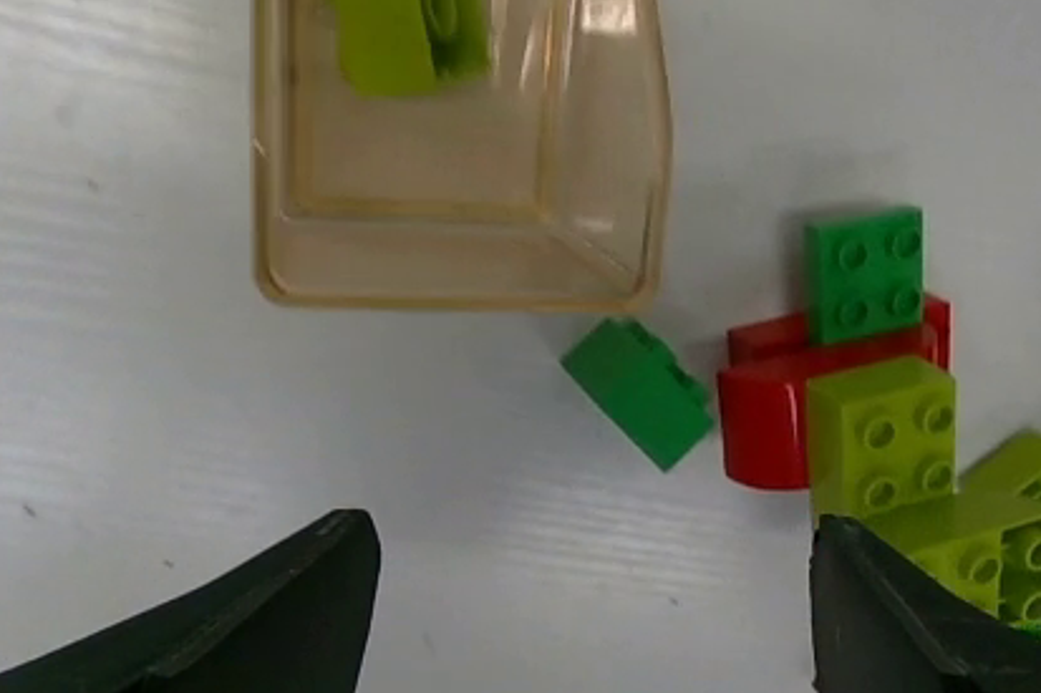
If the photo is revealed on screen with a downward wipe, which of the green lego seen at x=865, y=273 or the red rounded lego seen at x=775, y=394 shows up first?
The green lego
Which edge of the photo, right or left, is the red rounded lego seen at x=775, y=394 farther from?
Left
